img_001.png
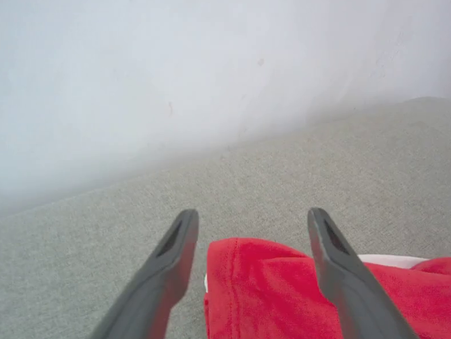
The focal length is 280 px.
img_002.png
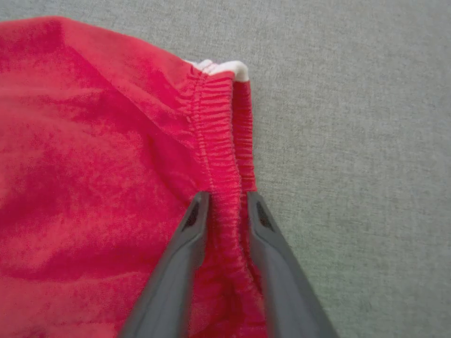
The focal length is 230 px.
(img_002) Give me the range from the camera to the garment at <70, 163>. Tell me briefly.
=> Depth: 109 millimetres.
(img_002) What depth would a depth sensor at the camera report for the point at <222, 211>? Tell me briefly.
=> 106 millimetres.
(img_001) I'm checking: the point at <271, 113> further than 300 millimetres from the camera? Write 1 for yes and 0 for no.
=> 1
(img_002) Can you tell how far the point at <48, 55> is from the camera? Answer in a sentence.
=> That's 127 millimetres.
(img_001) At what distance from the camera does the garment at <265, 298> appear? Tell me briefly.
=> 181 millimetres.
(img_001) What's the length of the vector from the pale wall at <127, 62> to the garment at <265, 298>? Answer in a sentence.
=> It comes to 262 millimetres.
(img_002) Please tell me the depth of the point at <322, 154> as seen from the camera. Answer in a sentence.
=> The camera is 128 millimetres from the point at <322, 154>.
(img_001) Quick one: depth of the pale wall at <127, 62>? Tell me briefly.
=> Somewhere near 307 millimetres.
